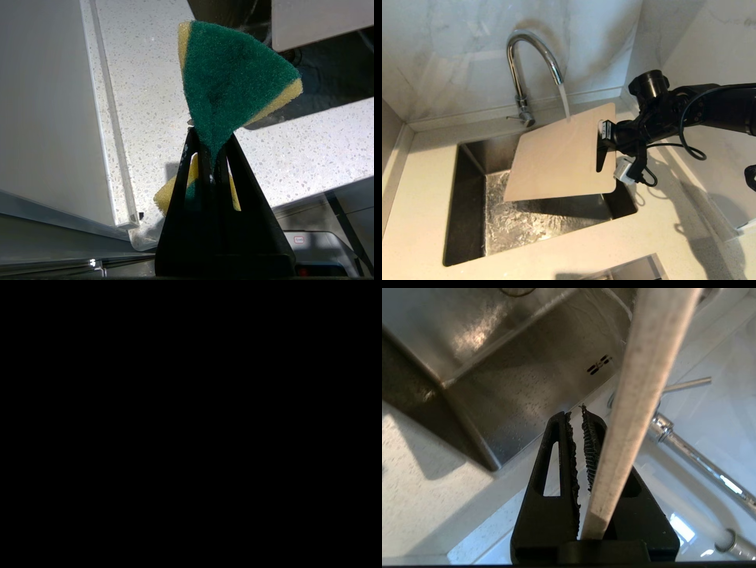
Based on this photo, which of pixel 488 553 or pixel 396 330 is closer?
pixel 396 330

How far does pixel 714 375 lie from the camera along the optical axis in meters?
0.516

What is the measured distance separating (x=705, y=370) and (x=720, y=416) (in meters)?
0.102

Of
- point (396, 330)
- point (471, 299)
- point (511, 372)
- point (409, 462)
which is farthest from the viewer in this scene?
point (511, 372)

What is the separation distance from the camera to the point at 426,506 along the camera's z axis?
0.930 ft

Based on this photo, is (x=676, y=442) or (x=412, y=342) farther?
(x=676, y=442)

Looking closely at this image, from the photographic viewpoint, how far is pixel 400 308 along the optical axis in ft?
1.045

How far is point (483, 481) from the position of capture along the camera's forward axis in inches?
13.34

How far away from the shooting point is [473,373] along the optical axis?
0.450 meters

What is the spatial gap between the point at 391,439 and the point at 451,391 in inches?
10.56

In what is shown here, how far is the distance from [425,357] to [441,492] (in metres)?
0.228

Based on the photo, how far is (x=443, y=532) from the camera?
357 millimetres

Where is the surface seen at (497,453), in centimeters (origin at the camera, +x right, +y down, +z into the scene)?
(-11.4, 4.1, 38.9)

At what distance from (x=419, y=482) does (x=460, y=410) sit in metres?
0.196

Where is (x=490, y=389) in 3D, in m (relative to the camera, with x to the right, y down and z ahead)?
(-0.140, -0.070, 0.437)

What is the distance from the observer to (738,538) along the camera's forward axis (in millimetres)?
219

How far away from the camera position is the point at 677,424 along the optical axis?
18.77 inches

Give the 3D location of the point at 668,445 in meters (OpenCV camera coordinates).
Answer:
(0.162, 0.028, 0.419)

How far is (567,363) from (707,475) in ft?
0.940

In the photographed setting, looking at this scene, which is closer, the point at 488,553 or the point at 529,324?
the point at 488,553

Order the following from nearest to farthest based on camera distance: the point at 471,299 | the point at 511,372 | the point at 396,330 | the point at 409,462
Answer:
the point at 409,462 < the point at 396,330 < the point at 471,299 < the point at 511,372

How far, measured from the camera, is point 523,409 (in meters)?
0.417

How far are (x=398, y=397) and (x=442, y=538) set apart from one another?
0.252m
